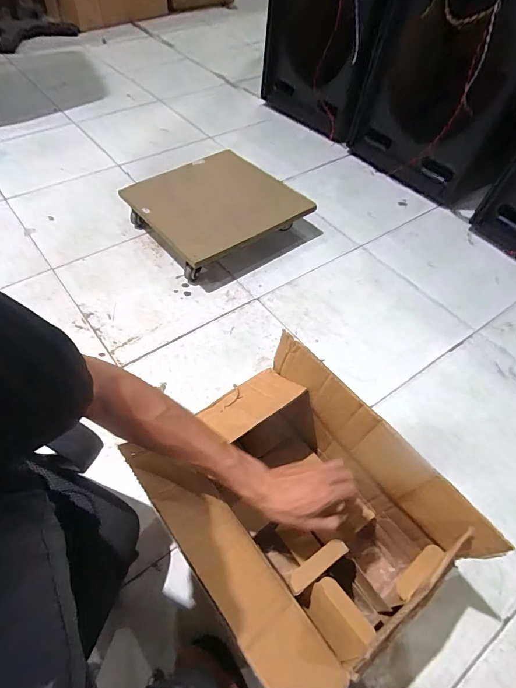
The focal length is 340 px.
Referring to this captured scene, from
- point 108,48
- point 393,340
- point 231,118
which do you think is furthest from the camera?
point 108,48

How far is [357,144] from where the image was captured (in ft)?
4.741

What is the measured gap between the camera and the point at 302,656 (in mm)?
335

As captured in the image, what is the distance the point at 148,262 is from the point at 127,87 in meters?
1.099

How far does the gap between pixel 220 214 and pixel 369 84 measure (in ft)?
2.719

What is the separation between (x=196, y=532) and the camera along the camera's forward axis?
38.3cm

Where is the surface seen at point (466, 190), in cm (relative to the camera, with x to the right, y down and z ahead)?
(66.2, -47.5, 129.6)

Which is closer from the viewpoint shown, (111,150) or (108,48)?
(111,150)

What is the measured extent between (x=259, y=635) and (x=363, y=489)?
285 mm

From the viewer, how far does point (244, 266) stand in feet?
3.302

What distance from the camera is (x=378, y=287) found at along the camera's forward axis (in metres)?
1.007

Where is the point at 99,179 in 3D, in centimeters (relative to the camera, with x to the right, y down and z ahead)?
(-54.1, -53.5, 119.7)

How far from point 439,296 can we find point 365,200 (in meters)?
0.427

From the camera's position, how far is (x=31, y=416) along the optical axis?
0.795 ft

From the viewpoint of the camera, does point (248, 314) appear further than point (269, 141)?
No

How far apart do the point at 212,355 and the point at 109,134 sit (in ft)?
3.614

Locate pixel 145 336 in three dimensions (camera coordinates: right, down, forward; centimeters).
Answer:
(-28.1, -1.1, 82.4)

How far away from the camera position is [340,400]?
49.6 centimetres

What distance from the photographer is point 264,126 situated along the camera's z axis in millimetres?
1499

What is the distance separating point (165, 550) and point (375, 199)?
3.969ft

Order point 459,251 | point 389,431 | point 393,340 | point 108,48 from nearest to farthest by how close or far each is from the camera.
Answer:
point 389,431 → point 393,340 → point 459,251 → point 108,48

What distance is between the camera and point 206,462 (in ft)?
1.288

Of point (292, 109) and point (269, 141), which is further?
point (292, 109)
